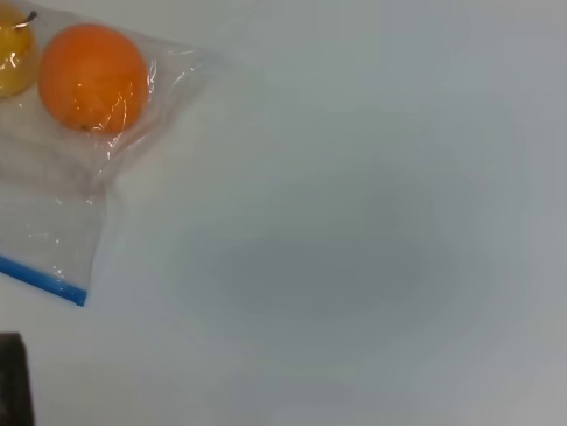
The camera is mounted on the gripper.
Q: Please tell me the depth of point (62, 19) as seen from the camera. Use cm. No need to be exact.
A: I'd estimate 58 cm.
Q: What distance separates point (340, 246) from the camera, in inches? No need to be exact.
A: It's about 17 in away.
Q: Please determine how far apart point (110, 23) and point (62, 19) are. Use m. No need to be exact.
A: 0.04 m
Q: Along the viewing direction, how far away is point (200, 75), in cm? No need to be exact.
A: Estimated at 54 cm.
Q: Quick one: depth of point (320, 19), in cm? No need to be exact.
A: Looks like 57 cm.
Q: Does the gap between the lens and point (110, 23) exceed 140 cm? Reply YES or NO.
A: NO.
